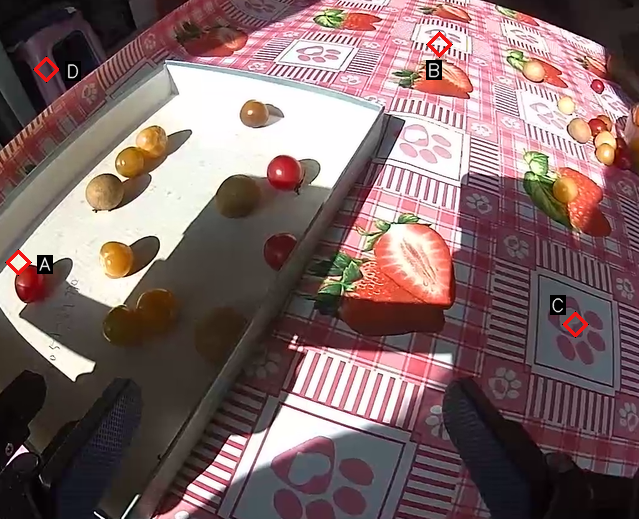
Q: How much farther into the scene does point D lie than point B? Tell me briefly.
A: Just about 56.2 cm.
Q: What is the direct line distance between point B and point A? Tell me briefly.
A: Roughly 47.5 cm.
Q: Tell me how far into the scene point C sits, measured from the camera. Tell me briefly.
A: About 19.6 cm.
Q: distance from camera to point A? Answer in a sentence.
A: The camera is 20.9 cm from point A.
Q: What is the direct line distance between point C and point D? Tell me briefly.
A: approx 150.0 cm
